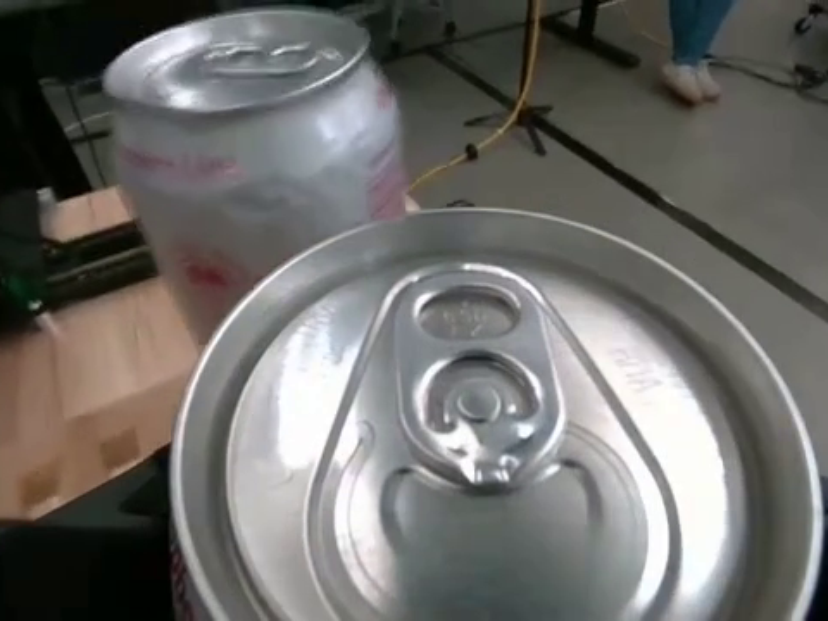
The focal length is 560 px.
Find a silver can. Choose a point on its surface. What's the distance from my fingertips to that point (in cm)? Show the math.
Where the fingertips would meet: pixel (456, 404), depth ~ 10.9 cm
Silver can: pixel (492, 440), depth ~ 6.3 cm
Forward = object depth - fingertip depth = 6.3 - 10.9 = -4.6 cm
Right of the fingertips ~ 0.0 cm
Down from the fingertips ~ -0.4 cm
Total distance = sqrt(forward**2 + right**2 + down**2) = sqrt((-4.6)**2 + 0.0**2 + (-0.4)**2) = 4.6 cm
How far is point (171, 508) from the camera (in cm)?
6.0
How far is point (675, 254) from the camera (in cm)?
176.0
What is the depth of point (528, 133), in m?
2.339
